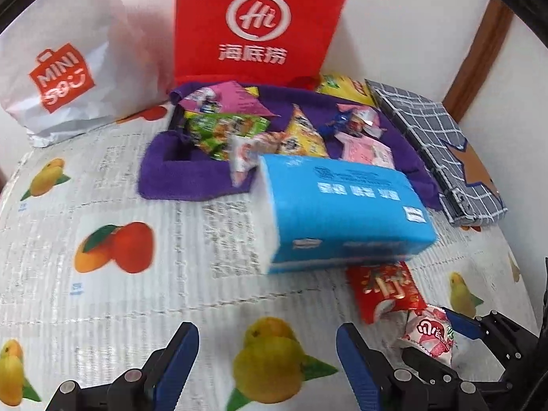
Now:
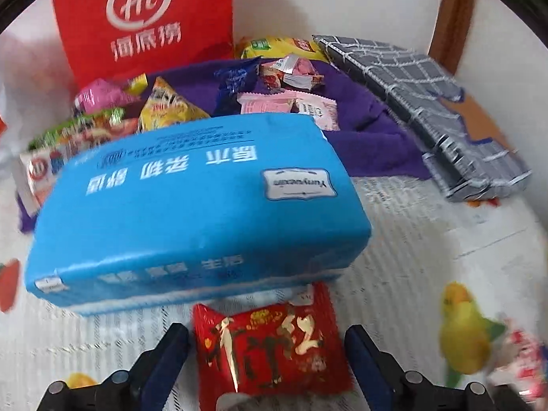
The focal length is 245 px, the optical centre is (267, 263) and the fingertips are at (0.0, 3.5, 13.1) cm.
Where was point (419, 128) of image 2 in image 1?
[440, 177]
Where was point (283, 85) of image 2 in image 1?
[362, 131]
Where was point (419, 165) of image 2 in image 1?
[437, 201]
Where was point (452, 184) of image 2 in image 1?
[454, 215]
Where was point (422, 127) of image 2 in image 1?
[442, 178]
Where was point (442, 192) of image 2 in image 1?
[448, 220]
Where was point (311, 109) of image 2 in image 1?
[382, 155]
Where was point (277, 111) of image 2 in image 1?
[367, 155]
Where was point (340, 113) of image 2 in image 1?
[396, 160]
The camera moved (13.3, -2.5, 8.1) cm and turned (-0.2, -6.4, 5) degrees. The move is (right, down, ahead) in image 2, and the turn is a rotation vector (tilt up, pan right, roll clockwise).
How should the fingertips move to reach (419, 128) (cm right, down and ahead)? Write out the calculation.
Match in image 1: (440, 177)
Lens distortion: too large to triangulate
Estimated depth ≈ 17.0 cm
Right of the camera ≈ 14.3 cm
Down from the camera ≈ -12.7 cm
From the fingertips = (right, down, depth) − fingertips = (14.3, -12.7, 17.0) − (0.0, 3.5, 13.1) = (14.3, -16.2, 3.9) cm
Between the fingers? no
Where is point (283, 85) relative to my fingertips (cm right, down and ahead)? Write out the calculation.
Match in image 1: (362, 131)
Lens distortion: too large to triangulate
Estimated depth ≈ 19.3 cm
Right of the camera ≈ 1.5 cm
Down from the camera ≈ -17.5 cm
From the fingertips = (right, down, depth) − fingertips = (1.5, -17.5, 19.3) − (0.0, 3.5, 13.1) = (1.5, -21.0, 6.2) cm
Between the fingers? no
